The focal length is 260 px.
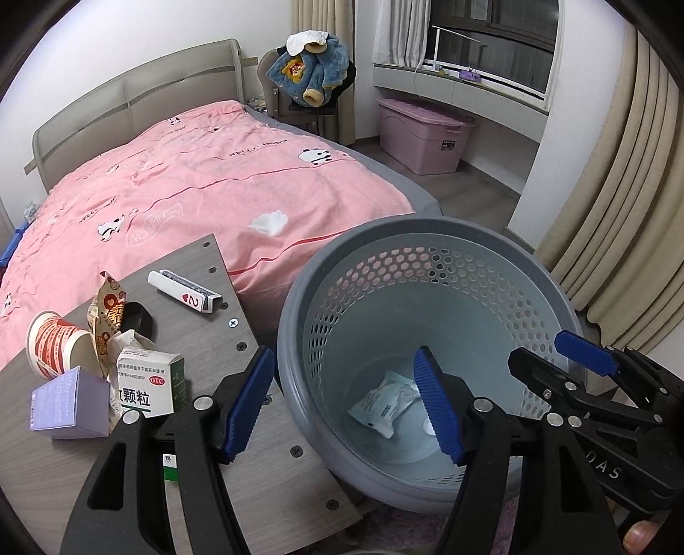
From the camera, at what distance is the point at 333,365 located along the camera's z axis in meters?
0.294

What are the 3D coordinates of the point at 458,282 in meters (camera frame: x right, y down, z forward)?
(0.138, -0.011, 0.296)

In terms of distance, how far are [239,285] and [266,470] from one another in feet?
0.928

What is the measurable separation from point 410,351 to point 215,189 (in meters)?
0.467

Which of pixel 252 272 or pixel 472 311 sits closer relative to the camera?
pixel 472 311

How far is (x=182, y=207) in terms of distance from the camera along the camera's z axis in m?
0.407

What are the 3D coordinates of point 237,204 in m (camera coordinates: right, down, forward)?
(-0.193, -0.158, 0.433)

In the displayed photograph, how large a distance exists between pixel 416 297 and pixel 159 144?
1.393 m

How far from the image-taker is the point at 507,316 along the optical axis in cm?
26.3

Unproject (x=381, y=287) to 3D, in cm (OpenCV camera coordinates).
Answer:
(4.4, -0.5, 30.5)

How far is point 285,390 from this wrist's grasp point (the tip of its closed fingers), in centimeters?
5.1

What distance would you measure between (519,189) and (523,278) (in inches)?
73.25

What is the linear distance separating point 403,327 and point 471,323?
9.6 cm

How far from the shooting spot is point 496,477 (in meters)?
0.045

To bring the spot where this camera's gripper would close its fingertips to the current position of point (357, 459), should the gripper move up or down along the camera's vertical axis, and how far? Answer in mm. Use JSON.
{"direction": "down", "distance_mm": 57}

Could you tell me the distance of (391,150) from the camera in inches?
72.34

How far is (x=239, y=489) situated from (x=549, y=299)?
0.305 m

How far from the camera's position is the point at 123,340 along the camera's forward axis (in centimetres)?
13.4

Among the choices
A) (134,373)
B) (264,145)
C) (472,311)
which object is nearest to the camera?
(134,373)

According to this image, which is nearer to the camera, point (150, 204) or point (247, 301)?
point (247, 301)

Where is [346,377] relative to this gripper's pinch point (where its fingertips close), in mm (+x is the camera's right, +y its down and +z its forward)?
(5, 87, 232)

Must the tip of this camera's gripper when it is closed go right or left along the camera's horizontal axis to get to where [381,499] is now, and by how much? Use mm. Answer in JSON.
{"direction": "right", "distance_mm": 21}

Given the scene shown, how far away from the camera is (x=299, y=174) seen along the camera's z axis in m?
0.529

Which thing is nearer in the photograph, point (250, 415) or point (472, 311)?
point (250, 415)

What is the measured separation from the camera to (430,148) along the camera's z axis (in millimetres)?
1516

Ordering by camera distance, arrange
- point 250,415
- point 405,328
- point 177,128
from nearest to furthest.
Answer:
point 250,415 → point 405,328 → point 177,128

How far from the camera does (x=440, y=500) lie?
103 mm
